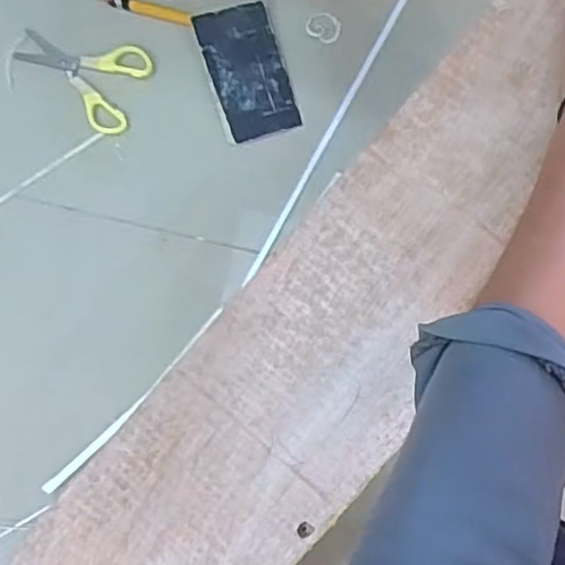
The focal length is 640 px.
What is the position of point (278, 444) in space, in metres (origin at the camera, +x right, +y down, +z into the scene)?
(-0.001, 0.087, 0.339)

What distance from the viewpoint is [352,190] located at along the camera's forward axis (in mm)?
349

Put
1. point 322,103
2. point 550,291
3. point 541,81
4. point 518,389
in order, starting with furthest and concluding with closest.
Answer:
point 322,103 > point 541,81 > point 550,291 > point 518,389

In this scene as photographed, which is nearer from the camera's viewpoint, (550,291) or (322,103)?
(550,291)

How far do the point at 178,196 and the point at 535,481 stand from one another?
1.612ft

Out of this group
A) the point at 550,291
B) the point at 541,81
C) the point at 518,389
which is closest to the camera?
the point at 518,389

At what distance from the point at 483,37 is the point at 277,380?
21.0cm

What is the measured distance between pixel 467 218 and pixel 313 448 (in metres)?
0.147

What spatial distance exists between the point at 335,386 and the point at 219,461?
0.073m

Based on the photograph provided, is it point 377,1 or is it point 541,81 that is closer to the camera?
point 541,81

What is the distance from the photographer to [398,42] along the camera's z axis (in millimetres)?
628

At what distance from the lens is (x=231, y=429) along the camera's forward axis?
34.4cm

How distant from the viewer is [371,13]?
63.6 cm

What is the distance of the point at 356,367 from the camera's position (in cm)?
33.8

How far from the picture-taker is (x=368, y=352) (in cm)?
33.7

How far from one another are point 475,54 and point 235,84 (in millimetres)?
324

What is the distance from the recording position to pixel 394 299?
0.339 meters

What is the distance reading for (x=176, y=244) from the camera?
0.635 metres

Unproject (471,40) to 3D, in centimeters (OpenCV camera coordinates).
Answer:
(10.2, -12.5, 34.7)

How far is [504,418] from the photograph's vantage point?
207 millimetres

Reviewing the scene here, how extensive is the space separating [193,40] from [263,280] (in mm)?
362

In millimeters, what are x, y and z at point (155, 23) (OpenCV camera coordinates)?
(-102, -222, 649)

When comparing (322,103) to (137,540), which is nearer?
(137,540)
